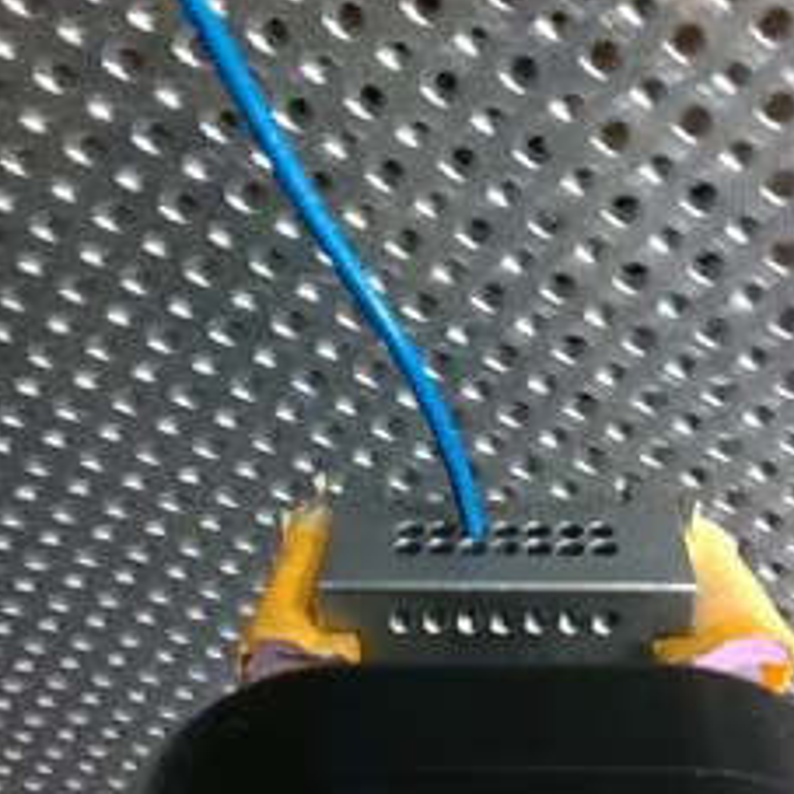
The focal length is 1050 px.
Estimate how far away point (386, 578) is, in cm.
11.6
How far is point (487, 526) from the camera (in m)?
0.12
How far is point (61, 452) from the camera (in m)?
0.34
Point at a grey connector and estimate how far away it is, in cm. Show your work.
Pixel: (508, 561)
Edges: (321, 566), (694, 595)
Span in pixels = sqrt((694 - 321)^2 + (595 - 566)^2) = 374 px
True span: about 4.2 cm
Distance = focal length * true span / span in pixels = 1050 * 4.2 / 374 = 11.8 cm
